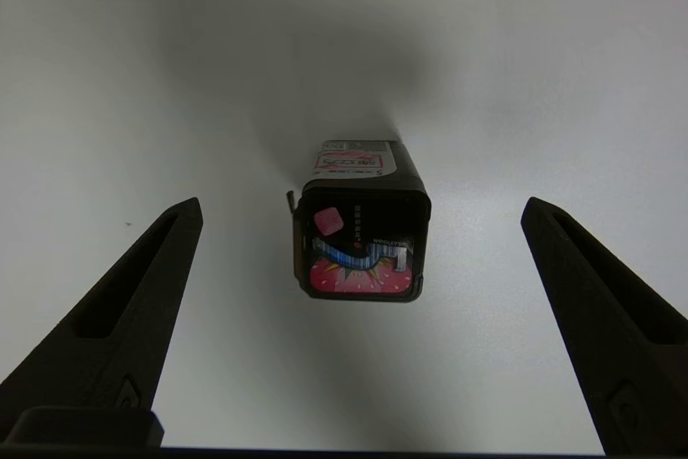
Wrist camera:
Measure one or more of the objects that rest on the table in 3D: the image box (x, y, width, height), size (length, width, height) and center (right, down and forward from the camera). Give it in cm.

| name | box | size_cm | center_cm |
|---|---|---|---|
| small black box | [293, 141, 138, 160] | [4.4, 4.3, 8.4] | [0.6, -1.2, 17.4] |

